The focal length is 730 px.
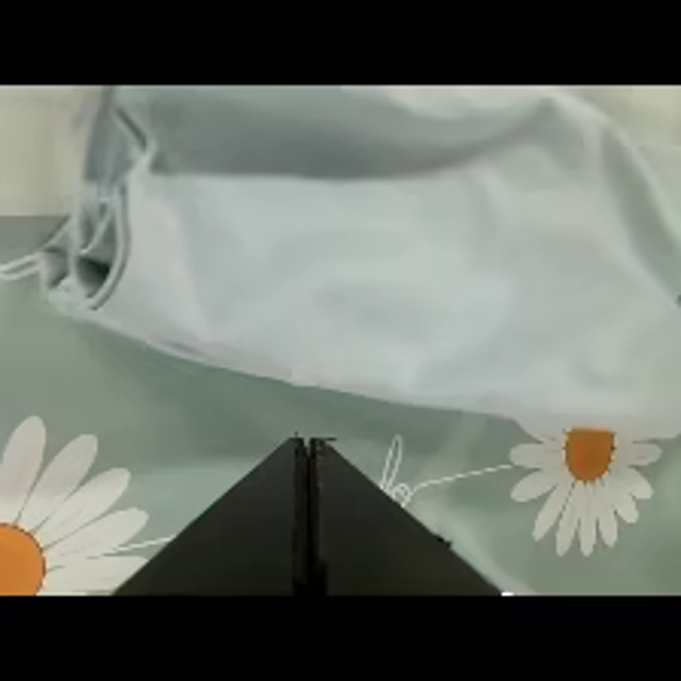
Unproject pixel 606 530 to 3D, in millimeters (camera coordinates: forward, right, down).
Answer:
(431, 170, 105)

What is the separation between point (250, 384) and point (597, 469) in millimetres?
226

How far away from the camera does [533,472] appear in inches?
15.81

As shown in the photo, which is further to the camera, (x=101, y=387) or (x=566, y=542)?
(x=566, y=542)

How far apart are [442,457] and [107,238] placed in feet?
0.639

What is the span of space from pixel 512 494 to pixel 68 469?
0.762 feet

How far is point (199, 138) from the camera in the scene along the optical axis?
1.004 ft

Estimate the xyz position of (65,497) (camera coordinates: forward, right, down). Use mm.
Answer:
(286, -99, 57)

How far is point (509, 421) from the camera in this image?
1.283ft

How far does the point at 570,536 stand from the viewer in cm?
41.7

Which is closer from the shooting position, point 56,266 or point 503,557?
point 56,266

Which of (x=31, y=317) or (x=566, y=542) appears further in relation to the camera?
(x=566, y=542)

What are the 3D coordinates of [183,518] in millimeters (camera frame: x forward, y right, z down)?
(309, -56, 70)

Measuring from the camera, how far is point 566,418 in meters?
0.410

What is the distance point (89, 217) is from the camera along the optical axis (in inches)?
11.22

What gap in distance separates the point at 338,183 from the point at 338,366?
85 millimetres

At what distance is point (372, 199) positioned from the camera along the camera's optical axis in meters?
0.350

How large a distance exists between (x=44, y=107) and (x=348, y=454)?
0.196m

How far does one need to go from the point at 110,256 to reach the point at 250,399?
85mm

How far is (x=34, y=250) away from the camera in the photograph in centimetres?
27.6

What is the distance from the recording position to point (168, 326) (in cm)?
30.0
